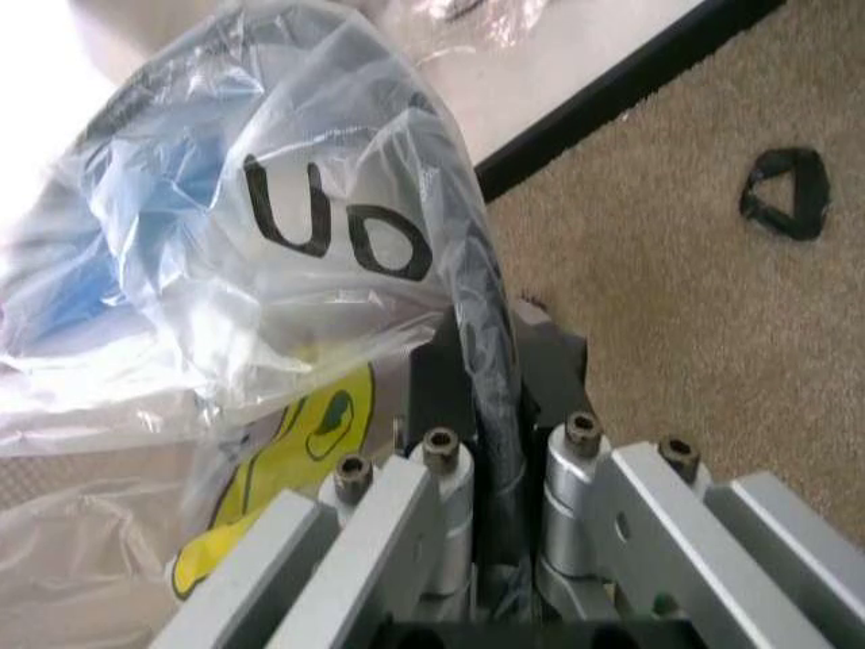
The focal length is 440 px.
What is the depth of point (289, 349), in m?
0.144
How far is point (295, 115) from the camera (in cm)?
11.5
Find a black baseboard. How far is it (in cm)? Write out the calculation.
Position in the image: (493, 172)
Endpoints: (613, 68), (636, 101)
Size in pixels = √((636 − 613)² + (101 − 68)²) = 40 px
Actual size ≈ 4.3 cm
Depth = focal length × actual size / size in pixels = 440 × 4.3 / 40 = 47.3 cm
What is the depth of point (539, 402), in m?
0.095
